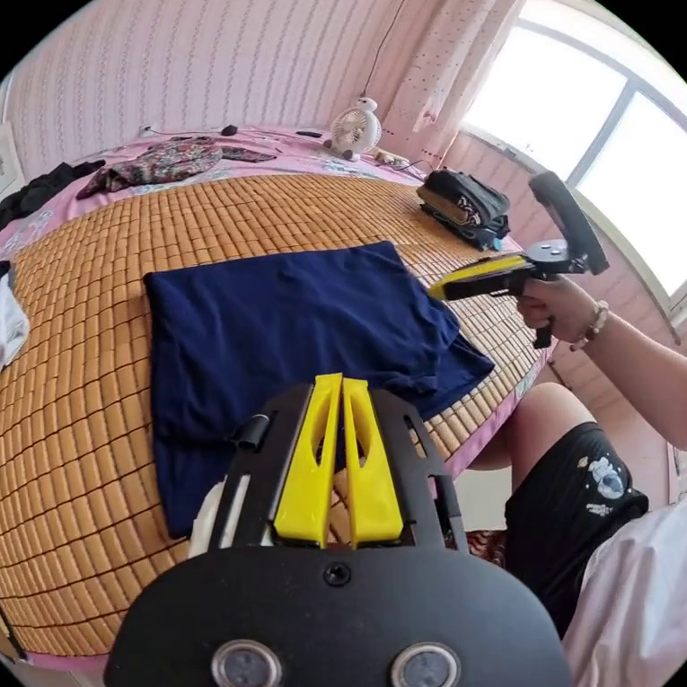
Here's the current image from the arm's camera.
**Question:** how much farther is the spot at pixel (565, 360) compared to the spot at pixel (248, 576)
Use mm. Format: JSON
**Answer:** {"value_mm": 1289}

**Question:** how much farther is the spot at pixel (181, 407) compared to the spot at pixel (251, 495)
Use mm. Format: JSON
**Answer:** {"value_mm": 154}

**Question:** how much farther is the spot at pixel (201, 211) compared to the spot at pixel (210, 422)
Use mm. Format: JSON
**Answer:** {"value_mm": 246}

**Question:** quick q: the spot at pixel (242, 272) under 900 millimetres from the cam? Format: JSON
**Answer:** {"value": true}

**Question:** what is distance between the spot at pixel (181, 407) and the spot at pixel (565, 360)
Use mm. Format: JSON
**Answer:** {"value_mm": 2014}

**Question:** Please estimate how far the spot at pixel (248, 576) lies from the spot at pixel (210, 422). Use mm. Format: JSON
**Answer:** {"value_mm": 212}

